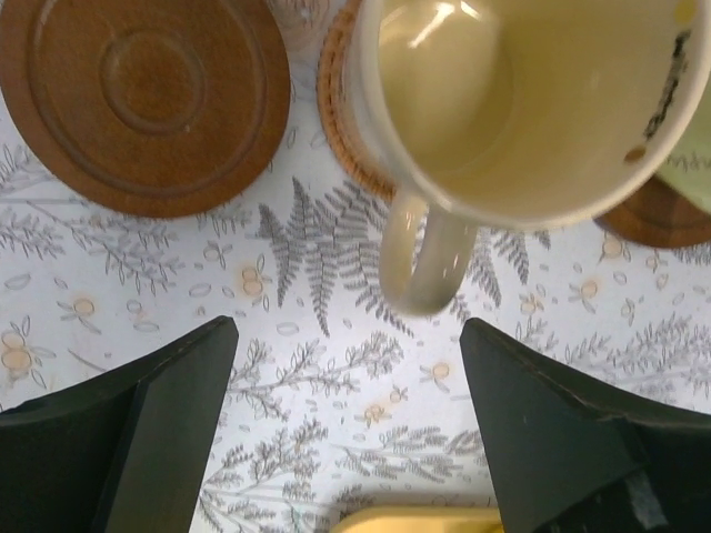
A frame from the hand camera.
Prompt: From the camera, how far is the surface at <421, 97> (cm)?
Response: Roughly 18.4 centimeters.

Prompt: The surface at <641, 178> is less than 22 centimeters from camera, true? Yes or no?
Response: Yes.

Prompt: What depth would a depth sensor at the camera report for the surface at <679, 420> (cm)?
Response: Roughly 6.5 centimeters.

Prompt: Depth difference? the surface at <187, 252> vs. the surface at <133, 395>. In cm, please.
Response: Roughly 11.3 centimeters.

